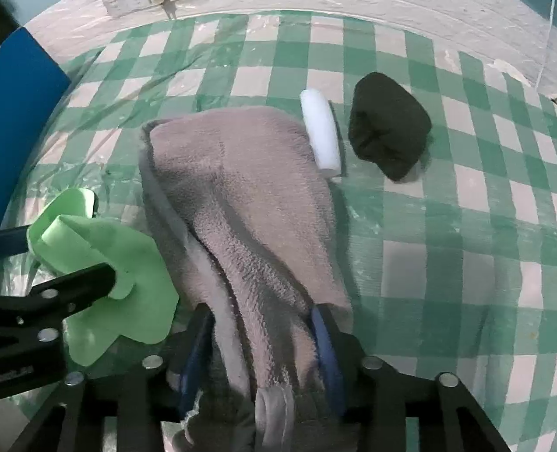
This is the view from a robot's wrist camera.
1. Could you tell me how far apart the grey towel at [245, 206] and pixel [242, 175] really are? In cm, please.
1.6
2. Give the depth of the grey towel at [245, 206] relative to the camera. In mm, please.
127
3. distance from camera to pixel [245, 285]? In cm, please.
10.9
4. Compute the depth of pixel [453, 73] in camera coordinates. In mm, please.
186
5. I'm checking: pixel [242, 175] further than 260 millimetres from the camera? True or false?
false
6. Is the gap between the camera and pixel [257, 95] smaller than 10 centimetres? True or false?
false
